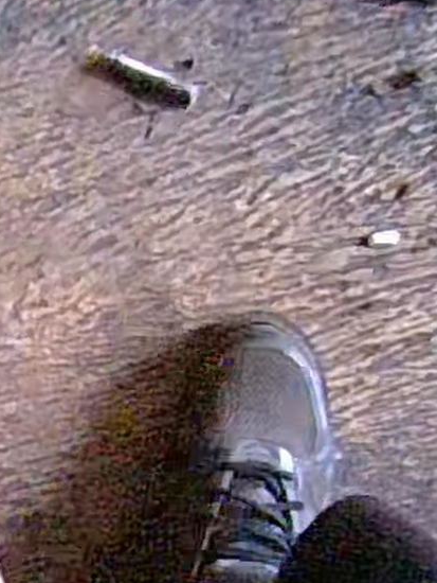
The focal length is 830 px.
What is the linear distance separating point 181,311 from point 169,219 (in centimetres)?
6.3

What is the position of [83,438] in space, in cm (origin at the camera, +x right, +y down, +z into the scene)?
(-9.3, 10.1, 56.5)

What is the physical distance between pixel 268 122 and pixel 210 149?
4.5 centimetres

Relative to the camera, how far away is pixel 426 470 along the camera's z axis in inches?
23.57

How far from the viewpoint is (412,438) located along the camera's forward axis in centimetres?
59.9

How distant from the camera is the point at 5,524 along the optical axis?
549 millimetres

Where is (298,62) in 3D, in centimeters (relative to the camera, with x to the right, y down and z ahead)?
(5.4, -15.5, 58.5)

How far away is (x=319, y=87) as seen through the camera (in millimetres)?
587

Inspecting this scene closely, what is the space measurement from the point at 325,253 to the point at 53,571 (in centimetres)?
28.5

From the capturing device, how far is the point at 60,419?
0.565m

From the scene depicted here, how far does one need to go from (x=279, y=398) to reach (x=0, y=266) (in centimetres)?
20.7

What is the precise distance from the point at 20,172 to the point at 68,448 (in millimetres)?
189

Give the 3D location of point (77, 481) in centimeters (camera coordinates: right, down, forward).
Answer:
(-9.6, 13.0, 55.8)

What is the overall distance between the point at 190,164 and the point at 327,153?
95 mm

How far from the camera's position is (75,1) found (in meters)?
0.570

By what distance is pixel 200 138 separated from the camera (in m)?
0.578

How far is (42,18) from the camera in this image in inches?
22.32

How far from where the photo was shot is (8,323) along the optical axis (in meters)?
0.561
